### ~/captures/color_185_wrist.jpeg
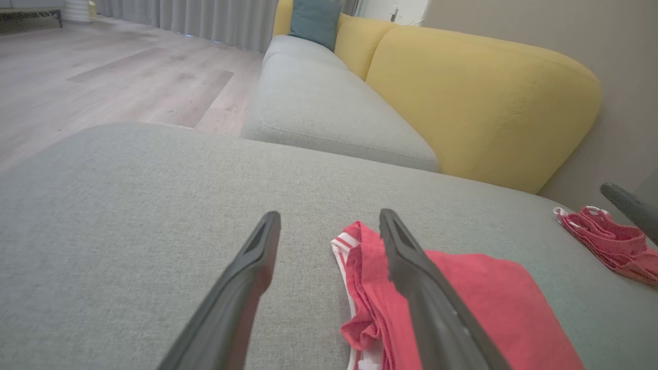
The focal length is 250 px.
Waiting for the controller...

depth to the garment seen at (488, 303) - 206 millimetres.
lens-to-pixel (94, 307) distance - 166 millimetres.
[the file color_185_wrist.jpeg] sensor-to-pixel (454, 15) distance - 1328 millimetres.
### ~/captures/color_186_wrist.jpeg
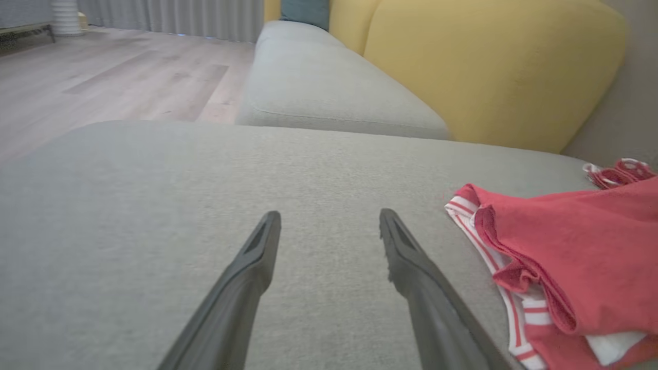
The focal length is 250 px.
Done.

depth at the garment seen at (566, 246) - 207 millimetres.
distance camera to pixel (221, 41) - 2985 millimetres.
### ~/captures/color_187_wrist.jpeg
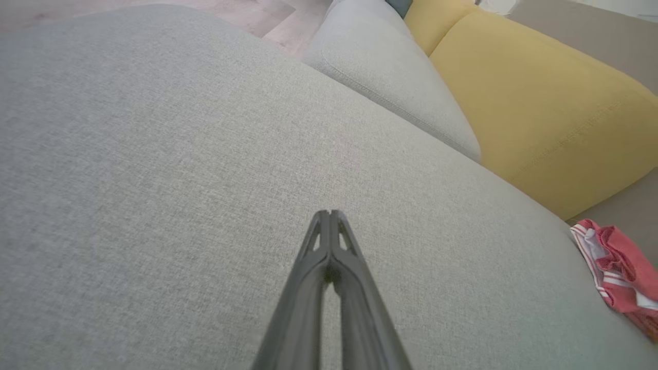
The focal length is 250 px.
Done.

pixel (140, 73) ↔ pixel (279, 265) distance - 206 millimetres.
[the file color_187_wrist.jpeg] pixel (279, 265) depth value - 166 millimetres.
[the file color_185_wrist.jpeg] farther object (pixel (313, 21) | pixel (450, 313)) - Pixel (313, 21).
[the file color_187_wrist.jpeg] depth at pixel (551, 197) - 680 millimetres.
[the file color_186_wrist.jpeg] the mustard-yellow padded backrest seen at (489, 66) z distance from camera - 613 millimetres.
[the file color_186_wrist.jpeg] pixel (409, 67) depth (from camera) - 969 millimetres.
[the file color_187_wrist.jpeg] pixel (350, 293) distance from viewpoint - 69 millimetres.
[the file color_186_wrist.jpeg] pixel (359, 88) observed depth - 694 millimetres.
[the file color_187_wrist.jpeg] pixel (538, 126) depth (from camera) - 643 millimetres.
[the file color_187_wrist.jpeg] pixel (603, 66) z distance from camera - 599 millimetres.
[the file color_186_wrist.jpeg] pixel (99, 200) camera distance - 220 millimetres.
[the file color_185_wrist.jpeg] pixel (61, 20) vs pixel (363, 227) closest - Pixel (363, 227).
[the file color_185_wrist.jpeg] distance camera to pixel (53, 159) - 278 millimetres.
